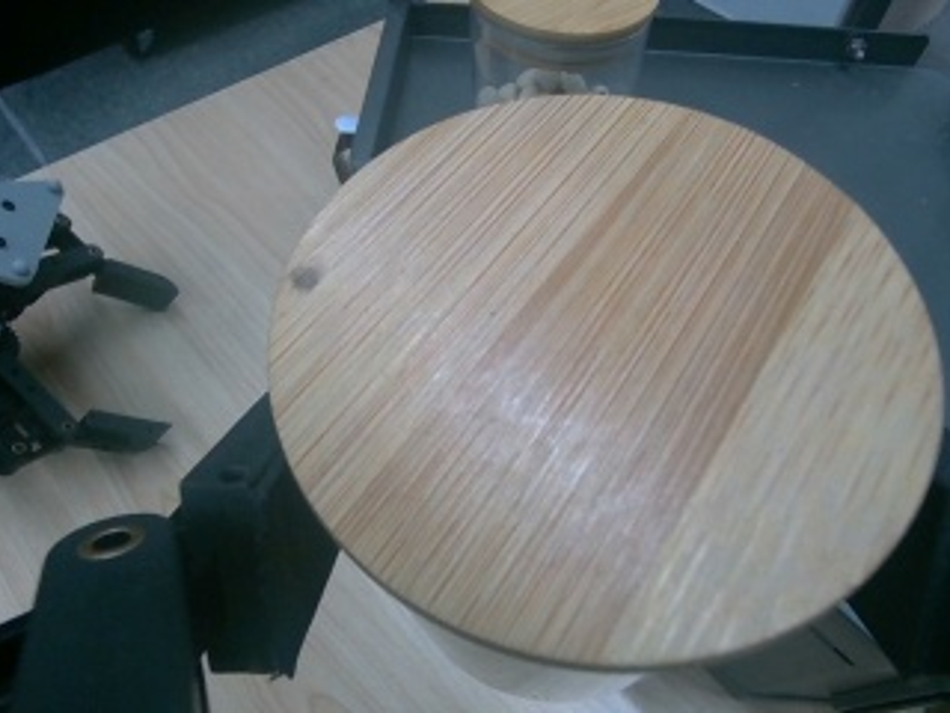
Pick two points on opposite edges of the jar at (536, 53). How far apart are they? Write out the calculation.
Real size ≈ 5.6 cm
Edge pixels: (476, 53), (642, 53)
Size in the image = 642 - 476 = 166 px
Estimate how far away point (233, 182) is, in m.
0.435
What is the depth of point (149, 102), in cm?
140.3
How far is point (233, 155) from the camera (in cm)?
44.9
